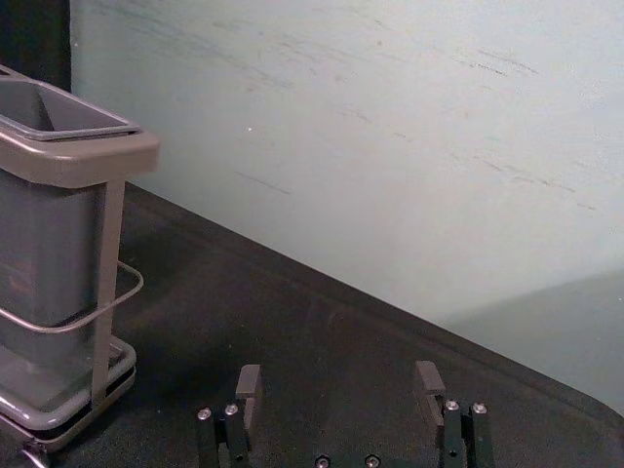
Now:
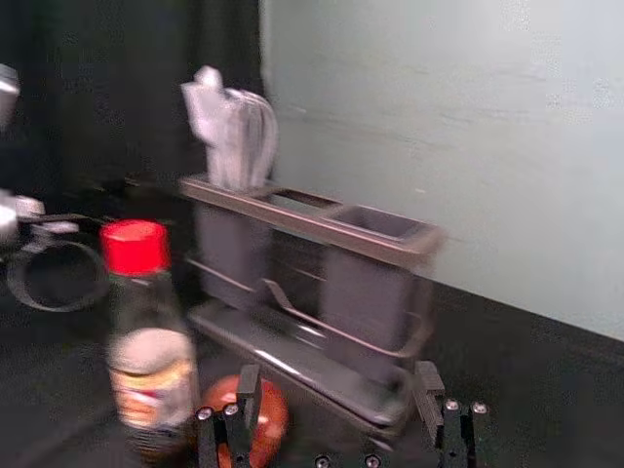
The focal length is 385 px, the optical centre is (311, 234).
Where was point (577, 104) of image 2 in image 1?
[412, 62]
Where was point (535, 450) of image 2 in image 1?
[275, 441]
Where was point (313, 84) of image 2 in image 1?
out of view
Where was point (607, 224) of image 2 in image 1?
[419, 192]
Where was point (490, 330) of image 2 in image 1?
[275, 290]
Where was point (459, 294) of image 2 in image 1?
[254, 248]
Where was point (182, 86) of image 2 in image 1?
out of view
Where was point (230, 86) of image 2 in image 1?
out of view
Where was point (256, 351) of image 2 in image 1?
out of view
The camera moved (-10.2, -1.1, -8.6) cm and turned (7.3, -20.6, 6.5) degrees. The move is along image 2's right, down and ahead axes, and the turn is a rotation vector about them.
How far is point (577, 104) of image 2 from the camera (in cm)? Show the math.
In image 1: (412, 62)
Lens distortion: small
Corrected for the turn = (412, 62) rotated by (-7.3, 20.6, -6.5) degrees = (551, 76)
Disparity in y = 76 - 104 = -28 px
Pixels from centre = 76 - 234 = -158 px
Depth = (focal length × move down - pixels from centre × move ahead) / disparity = (385 × (-1.1) - (-158) × (-8.6)) / (-28) = (-423.5 - 1358.8) / (-28) = -1782.3 / (-28) = 63.7 cm
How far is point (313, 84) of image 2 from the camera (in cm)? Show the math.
In image 1: out of view, so can't triangulate
Estimated depth ≈ 89.6 cm
